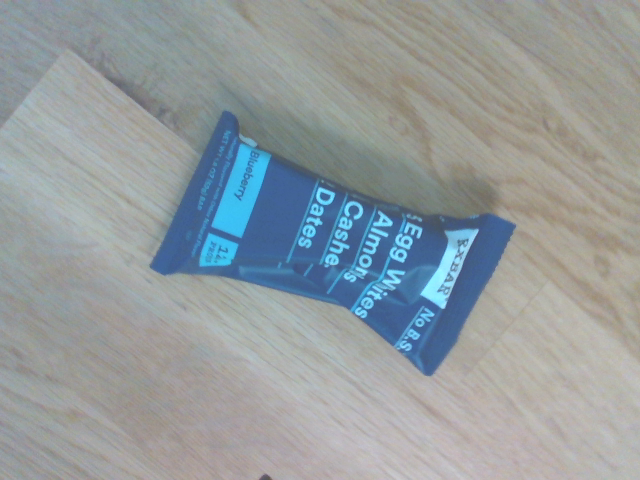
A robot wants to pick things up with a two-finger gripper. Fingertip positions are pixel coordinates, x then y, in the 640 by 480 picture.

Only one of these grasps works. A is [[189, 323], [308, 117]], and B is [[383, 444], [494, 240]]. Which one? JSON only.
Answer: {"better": "A", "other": "finger_hits_object"}

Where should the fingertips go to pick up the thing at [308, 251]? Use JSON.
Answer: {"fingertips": [[231, 301], [292, 136]]}

